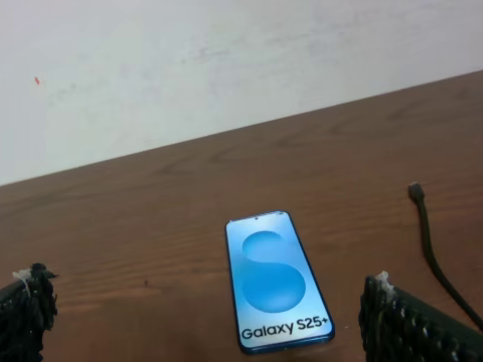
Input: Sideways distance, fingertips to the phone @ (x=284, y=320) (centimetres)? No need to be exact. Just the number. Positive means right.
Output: 6
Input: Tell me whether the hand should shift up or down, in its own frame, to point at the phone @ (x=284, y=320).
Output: down
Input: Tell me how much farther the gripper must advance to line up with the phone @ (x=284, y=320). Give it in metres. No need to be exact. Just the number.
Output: 0.11
